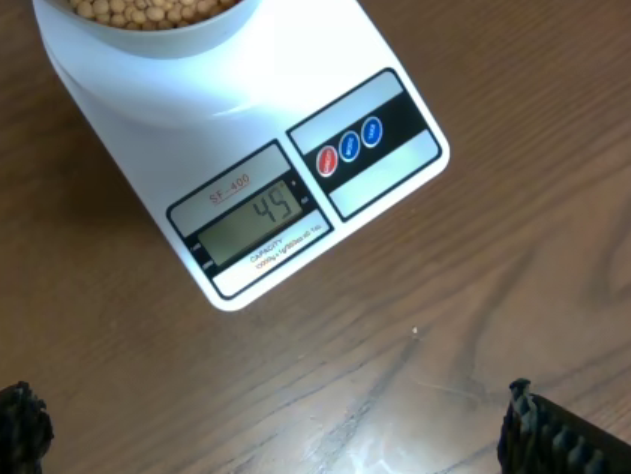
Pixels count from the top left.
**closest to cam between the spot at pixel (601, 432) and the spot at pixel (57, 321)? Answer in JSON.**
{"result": "spot at pixel (601, 432)"}

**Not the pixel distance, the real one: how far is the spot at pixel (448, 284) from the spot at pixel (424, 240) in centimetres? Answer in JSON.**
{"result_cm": 2.7}

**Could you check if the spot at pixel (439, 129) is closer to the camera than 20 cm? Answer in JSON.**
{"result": false}

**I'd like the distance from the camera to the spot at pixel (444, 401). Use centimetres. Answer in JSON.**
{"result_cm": 26.7}

